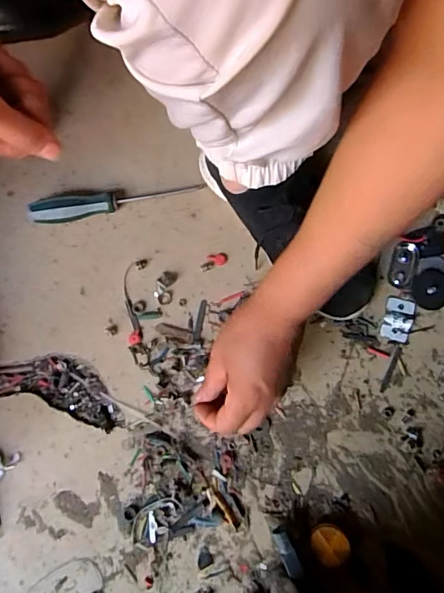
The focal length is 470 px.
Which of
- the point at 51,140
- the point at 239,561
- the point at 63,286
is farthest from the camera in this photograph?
the point at 63,286

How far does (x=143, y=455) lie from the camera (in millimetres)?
467

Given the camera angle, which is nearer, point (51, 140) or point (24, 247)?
point (51, 140)

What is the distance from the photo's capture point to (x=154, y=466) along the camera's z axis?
1.524 ft

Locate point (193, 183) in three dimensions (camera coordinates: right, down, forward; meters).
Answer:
(-0.033, -0.130, 0.541)

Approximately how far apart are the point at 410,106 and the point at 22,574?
1.643ft

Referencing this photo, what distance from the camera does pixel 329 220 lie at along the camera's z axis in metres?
0.315

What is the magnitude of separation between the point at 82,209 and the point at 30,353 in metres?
0.164

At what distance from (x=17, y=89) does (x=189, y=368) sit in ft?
0.960

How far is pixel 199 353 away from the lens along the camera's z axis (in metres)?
0.491

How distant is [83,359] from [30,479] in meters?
0.126

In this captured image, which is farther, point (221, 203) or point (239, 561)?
point (221, 203)

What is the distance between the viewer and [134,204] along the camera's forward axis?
53.8 centimetres

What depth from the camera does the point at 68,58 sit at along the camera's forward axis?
576 mm

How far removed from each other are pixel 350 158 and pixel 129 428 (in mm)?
333

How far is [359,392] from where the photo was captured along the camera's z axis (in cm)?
47.6

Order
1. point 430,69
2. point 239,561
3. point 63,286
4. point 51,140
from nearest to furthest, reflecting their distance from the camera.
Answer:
point 430,69 → point 51,140 → point 239,561 → point 63,286

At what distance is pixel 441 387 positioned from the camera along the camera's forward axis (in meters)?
0.474

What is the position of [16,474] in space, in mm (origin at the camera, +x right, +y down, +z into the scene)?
(-203, 176, 467)

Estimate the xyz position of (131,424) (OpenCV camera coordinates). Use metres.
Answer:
(-0.091, 0.129, 0.476)

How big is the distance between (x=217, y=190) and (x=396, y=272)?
212 millimetres

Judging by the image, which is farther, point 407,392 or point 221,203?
point 221,203

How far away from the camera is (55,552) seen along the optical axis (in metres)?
0.448
